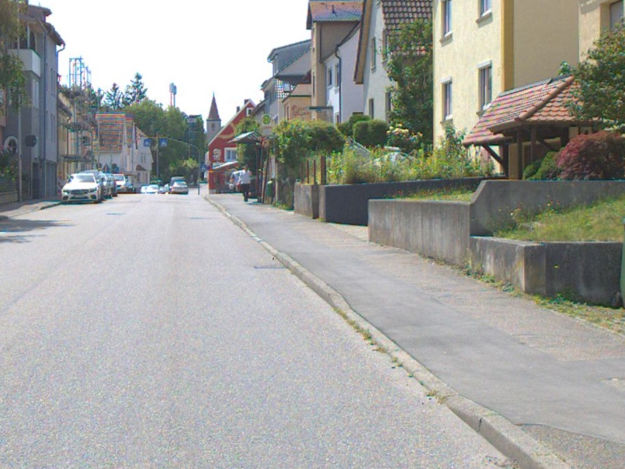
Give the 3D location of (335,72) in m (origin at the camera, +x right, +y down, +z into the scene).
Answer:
(1.37, -8.97, 68.66)

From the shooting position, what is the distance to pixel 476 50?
37.9 meters

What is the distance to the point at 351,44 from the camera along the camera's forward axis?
2591 inches

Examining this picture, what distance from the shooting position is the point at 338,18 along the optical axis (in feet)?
236

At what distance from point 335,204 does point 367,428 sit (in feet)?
82.4

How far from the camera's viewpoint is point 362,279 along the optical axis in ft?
49.4

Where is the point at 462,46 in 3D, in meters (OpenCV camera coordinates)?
(5.00, -5.98, 39.73)

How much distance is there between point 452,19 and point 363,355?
32.5 m

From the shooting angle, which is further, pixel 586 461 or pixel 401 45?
pixel 401 45

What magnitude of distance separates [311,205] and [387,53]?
14194 millimetres

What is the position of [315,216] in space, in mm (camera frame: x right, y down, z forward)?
(63, -498, 33552)

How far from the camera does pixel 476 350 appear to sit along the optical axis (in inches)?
387

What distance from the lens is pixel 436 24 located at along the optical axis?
43486 millimetres

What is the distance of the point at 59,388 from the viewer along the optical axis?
822 cm

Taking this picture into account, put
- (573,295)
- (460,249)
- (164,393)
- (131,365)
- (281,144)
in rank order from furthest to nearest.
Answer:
(281,144), (460,249), (573,295), (131,365), (164,393)

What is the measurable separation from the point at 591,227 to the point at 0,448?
1024 centimetres

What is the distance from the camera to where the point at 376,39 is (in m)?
55.1

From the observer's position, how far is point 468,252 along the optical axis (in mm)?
16462

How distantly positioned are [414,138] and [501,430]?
32.9 m

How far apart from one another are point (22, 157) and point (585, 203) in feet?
167

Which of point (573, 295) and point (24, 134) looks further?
point (24, 134)

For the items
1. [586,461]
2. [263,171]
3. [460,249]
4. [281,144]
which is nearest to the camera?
[586,461]

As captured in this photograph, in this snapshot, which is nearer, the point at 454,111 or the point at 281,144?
the point at 454,111
